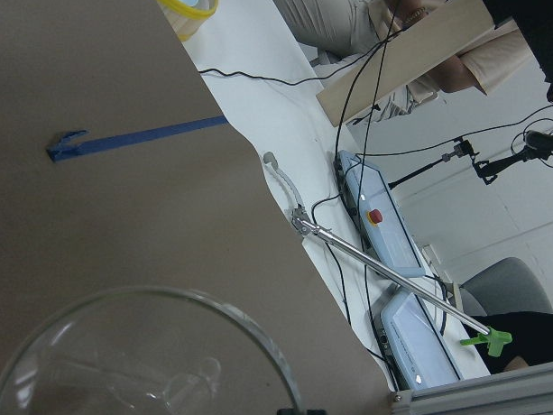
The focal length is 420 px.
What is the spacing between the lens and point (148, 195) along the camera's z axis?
1.102 ft

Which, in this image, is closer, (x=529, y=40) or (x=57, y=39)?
(x=57, y=39)

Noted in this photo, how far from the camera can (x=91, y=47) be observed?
1.183 feet

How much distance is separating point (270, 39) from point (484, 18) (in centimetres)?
45.9

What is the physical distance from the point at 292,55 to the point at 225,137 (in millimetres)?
672

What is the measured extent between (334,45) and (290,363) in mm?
1325

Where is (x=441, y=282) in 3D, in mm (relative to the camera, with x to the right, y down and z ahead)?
(450, 206, 1146)

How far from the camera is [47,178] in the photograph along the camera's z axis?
0.900 ft

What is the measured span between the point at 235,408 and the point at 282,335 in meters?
0.100

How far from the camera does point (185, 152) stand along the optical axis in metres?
0.394

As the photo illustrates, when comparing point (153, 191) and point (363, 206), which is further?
point (363, 206)

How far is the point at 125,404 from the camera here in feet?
0.786

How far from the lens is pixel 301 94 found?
3.234 ft

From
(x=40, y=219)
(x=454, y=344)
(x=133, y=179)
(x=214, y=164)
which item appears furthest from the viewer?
(x=454, y=344)

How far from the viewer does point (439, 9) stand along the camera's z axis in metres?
0.890

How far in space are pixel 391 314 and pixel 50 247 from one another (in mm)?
639

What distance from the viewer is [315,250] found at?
0.717 metres

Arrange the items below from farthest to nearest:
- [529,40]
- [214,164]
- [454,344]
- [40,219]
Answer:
[454,344] → [529,40] → [214,164] → [40,219]

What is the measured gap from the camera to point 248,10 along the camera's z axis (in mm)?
963

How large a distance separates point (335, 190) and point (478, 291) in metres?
1.262

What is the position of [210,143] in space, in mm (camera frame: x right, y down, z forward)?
(-68, -66, 433)

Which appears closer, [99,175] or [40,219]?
[40,219]

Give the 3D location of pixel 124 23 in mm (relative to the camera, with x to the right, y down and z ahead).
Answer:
(-150, -181, 410)
